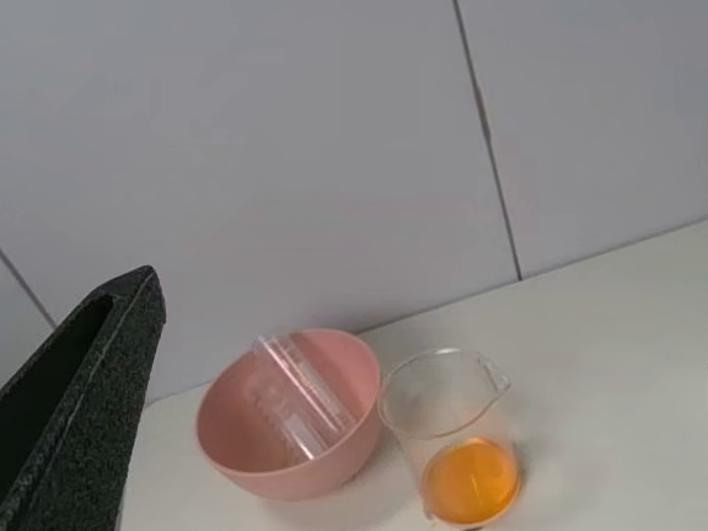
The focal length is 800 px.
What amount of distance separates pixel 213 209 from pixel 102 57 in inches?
5.61

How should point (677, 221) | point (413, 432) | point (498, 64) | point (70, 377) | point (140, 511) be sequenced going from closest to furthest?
point (70, 377) < point (413, 432) < point (498, 64) < point (140, 511) < point (677, 221)

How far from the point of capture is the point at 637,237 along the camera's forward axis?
2.385 feet

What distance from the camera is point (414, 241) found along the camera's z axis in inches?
27.61

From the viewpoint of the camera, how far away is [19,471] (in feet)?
0.28

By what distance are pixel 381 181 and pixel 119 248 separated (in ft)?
0.73

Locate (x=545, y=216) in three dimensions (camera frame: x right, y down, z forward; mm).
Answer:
(172, -43, 703)

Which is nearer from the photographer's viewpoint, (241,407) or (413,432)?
(413,432)

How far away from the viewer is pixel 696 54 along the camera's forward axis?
631mm

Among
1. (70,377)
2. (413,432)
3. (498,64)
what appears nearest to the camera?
(70,377)

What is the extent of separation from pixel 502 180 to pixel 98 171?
326 millimetres

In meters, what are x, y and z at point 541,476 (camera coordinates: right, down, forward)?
(0.138, 0.155, 0.565)

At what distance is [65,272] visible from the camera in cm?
67.4

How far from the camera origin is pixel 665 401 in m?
0.58

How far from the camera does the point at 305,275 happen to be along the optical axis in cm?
70.7

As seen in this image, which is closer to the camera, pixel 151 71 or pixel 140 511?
pixel 151 71

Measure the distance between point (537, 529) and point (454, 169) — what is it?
298 mm

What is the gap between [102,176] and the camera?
632 millimetres

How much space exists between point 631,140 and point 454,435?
0.31 meters

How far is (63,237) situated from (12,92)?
0.12 m

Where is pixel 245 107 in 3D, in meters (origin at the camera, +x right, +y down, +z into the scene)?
(-0.080, -0.118, 0.615)

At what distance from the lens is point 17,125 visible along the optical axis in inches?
23.70

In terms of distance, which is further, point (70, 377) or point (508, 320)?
point (508, 320)
